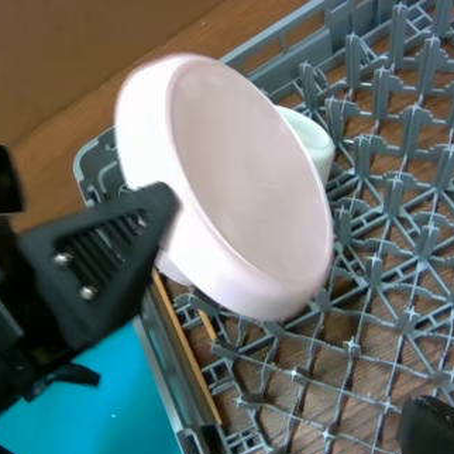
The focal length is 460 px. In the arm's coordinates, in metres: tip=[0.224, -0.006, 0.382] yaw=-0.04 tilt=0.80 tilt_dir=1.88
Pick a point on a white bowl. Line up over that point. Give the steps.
White bowl: at (209, 141)
Spot straight below the gripper: (316, 405)
Error right in the picture ≈ -0.030 m
Error up in the picture ≈ 0.141 m
Picture right, in the arm's axes = (cos(yaw), sin(yaw)) = (cos(-0.04), sin(-0.04)) = (0.999, -0.040)
Picture up, in the arm's axes = (-sin(yaw), cos(yaw)) = (0.040, 0.999)
Move = error right * picture right + error up * picture up = -0.030 * (0.999, -0.040) + 0.141 * (0.040, 0.999) = (-0.024, 0.142) m
Target = tip + move = (0.224, -0.006) + (-0.024, 0.142) = (0.200, 0.136) m
Distance to move = sqrt((-0.024)^2 + 0.142^2) = 0.144 m
Lined up to begin with (within 0.02 m)? 0.144 >= 0.02, so no
